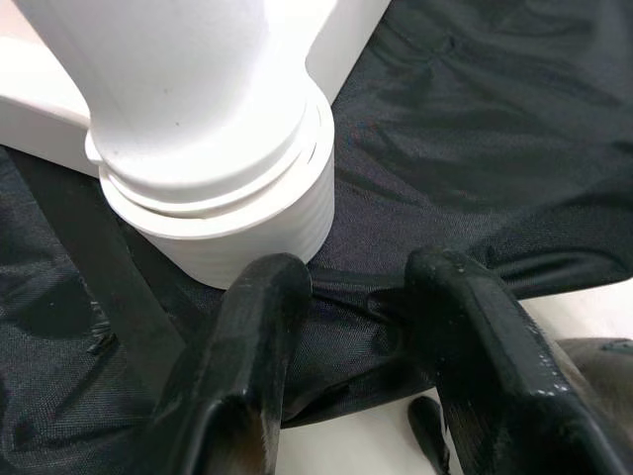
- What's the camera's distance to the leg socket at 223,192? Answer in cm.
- 7.2 cm.
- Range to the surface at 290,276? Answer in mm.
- 82 mm.
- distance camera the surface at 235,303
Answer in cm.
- 7.1 cm.
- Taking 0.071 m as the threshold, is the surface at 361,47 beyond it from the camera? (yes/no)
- Yes.
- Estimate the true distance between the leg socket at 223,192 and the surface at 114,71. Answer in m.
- 0.025 m.
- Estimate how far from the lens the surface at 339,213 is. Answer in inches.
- 4.9 in.
